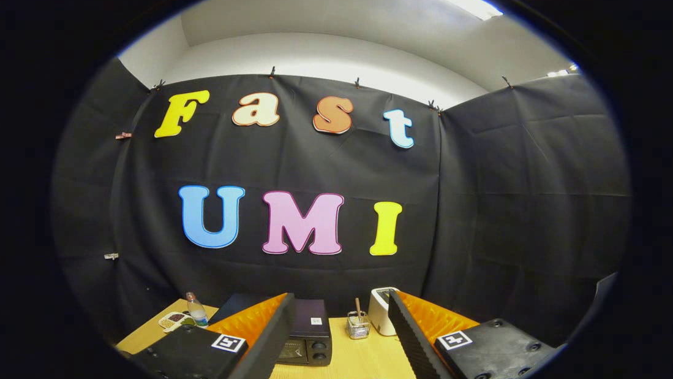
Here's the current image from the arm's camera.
Now determine: point (441, 121) or the white toaster at (383, 311), which is farther from the camera?
=> Point (441, 121).
Please compute the straight-line distance between the white toaster at (383, 311) and point (441, 121). Round it. Say it as you would aloud.
=> One hundred twenty-four centimetres.
what is distance of point (498, 149) to the camera
Round it. Say it as you would aloud.
=> Seventy-four centimetres.
What's the camera's distance to the dark toaster oven at (308, 340)? Round it. Say it as you would aloud.
=> Thirty-six centimetres.
Work out how far point (193, 171) is from the camera's viewpoint. Round it. Say it as you would aloud.
=> Seventy-two centimetres.
Which is the more faraway one, point (508, 173) or point (260, 84)?
=> Point (260, 84).
Next, the distance between the dark toaster oven at (308, 340) and point (248, 91). Round it. Say it as you would aloud.
=> One hundred eighteen centimetres.
I'm wondering how far point (508, 173) is from point (193, 171). Round it. Say it as you would aloud.
=> One hundred forty-nine centimetres.
